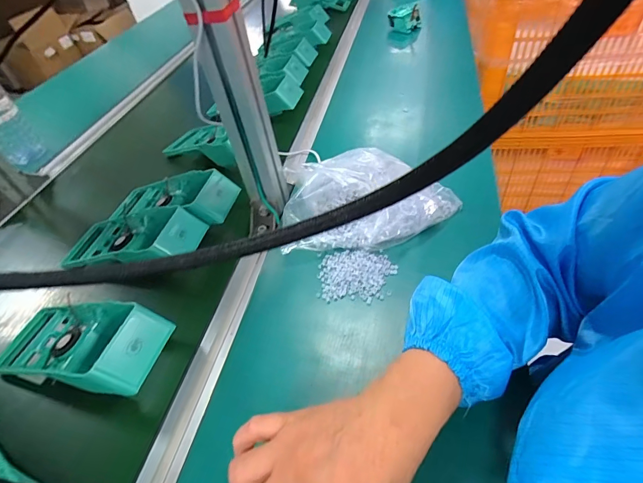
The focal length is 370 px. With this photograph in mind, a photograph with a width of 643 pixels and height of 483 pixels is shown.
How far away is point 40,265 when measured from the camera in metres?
0.63

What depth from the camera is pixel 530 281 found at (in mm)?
293

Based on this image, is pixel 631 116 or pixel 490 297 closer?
pixel 490 297

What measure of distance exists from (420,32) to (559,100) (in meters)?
0.49

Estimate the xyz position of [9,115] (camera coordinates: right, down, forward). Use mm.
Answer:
(-546, -222, 702)

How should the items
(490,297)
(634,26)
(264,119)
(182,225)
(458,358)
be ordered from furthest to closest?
(634,26) → (182,225) → (264,119) → (490,297) → (458,358)

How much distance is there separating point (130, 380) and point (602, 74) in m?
1.32

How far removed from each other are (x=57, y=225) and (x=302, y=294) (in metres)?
0.51

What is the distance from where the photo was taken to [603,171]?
4.092 feet

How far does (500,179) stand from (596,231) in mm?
1177

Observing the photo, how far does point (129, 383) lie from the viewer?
1.209 ft

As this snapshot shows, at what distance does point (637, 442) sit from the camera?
17.2cm

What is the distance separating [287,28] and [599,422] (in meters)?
1.17

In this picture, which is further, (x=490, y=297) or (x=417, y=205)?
(x=417, y=205)

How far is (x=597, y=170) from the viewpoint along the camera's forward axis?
49.00 inches

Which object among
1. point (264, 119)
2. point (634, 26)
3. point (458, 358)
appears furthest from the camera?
point (634, 26)

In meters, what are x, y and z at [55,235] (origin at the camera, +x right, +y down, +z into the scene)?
(-0.449, -0.010, 0.671)

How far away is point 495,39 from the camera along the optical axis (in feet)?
3.31

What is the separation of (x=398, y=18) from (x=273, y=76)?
1.492 feet

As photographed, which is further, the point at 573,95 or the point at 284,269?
the point at 573,95

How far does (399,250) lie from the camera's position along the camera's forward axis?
45.9 cm

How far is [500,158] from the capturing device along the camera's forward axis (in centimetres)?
125.4

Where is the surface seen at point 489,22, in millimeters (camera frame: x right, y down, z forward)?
(462, -601, 983)
